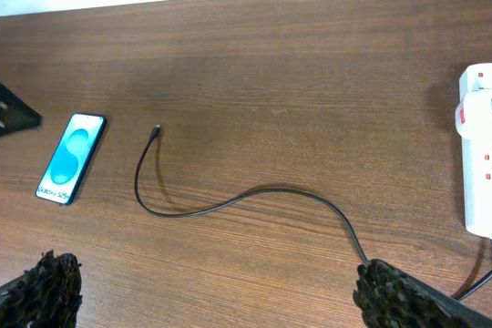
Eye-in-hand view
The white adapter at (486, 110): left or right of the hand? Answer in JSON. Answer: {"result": "right"}
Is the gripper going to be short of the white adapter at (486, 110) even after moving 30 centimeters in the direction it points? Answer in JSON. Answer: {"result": false}
